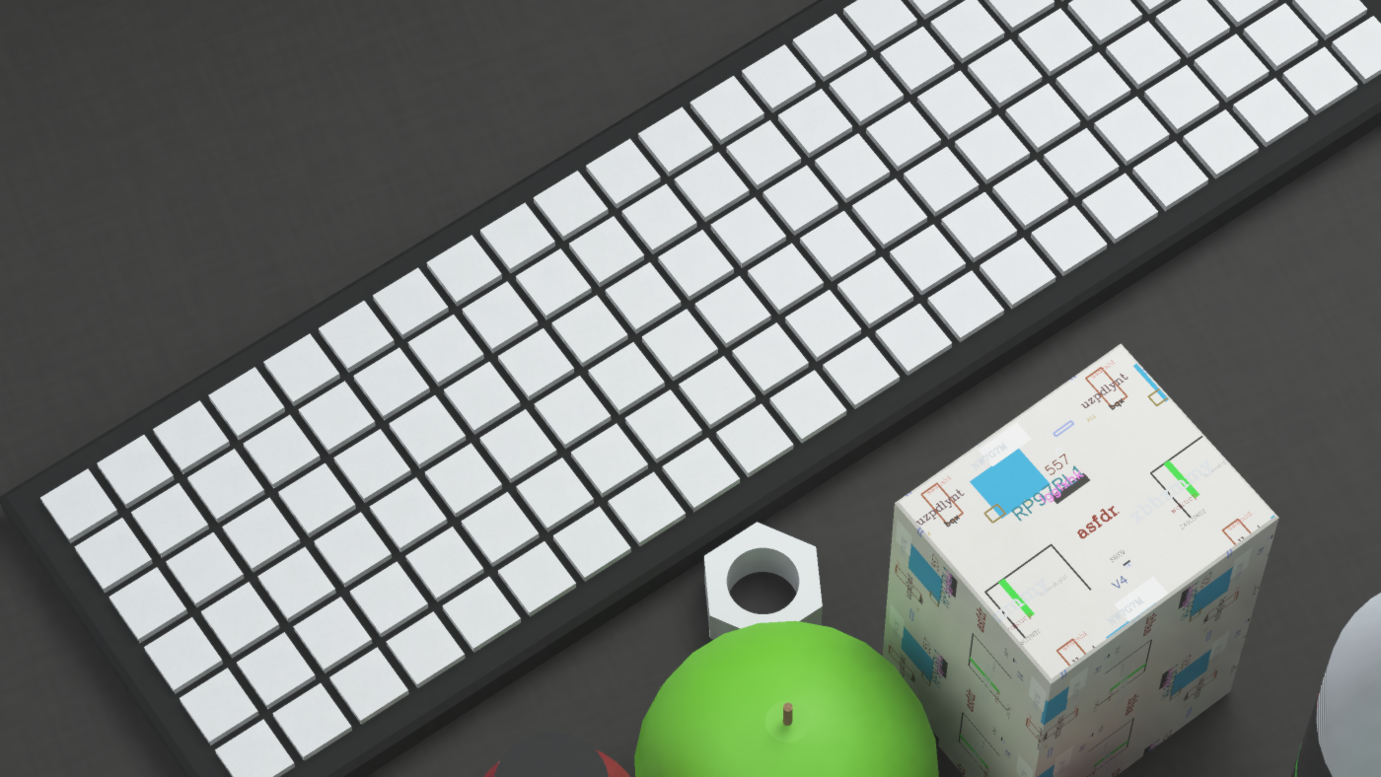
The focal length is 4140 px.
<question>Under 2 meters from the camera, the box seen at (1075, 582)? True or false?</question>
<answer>true</answer>
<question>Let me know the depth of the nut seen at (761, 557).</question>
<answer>1.19 meters</answer>
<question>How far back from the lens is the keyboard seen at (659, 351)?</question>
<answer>1.21 meters</answer>
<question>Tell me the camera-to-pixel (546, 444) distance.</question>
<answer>1.20 meters</answer>
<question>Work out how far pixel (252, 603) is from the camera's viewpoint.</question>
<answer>1.18 meters</answer>
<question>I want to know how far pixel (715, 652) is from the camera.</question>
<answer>1.12 meters</answer>
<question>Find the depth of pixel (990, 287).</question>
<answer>1.22 meters</answer>
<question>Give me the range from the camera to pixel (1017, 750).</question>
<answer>1.11 meters</answer>
